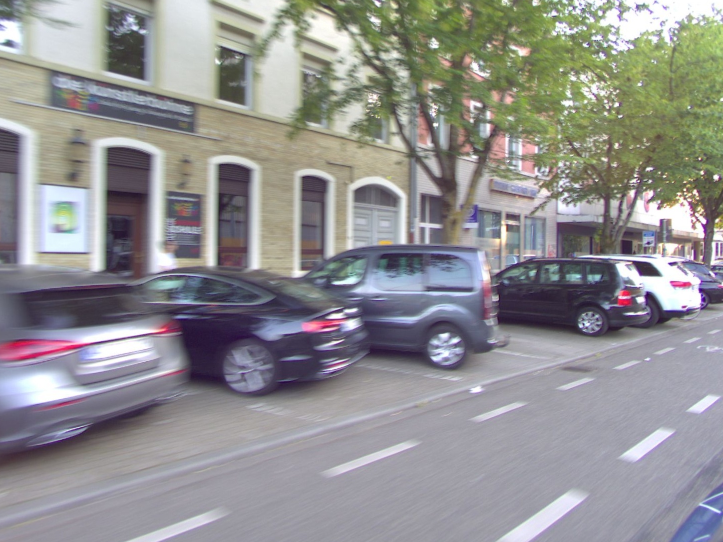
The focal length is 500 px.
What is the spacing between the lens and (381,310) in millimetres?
7596

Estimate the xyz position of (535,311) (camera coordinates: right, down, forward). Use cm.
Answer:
(407, 92, 1216)

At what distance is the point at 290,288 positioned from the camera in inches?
232

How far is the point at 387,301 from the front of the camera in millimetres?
7551

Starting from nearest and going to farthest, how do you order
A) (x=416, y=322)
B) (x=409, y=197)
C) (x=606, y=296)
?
1. (x=416, y=322)
2. (x=606, y=296)
3. (x=409, y=197)

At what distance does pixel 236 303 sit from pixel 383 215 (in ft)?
33.6

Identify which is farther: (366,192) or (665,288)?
(366,192)

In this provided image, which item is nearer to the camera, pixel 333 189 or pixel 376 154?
pixel 333 189

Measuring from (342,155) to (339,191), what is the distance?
100cm

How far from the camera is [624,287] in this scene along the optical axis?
35.1ft

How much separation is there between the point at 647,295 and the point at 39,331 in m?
11.7

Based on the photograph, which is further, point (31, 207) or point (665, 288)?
point (665, 288)

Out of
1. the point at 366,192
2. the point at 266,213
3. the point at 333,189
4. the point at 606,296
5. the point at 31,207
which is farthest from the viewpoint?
the point at 366,192

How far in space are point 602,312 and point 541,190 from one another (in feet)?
40.7

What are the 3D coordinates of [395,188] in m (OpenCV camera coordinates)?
(1.04, -2.49, 15.58)

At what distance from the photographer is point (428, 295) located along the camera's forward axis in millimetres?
7417

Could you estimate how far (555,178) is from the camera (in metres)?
19.2

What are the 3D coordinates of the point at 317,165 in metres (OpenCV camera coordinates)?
(-1.21, -2.76, 13.33)

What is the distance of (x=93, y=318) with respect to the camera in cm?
370

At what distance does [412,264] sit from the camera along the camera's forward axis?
762cm

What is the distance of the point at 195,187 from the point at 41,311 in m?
7.66

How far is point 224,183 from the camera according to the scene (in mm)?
11413

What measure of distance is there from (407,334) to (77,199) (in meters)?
6.65
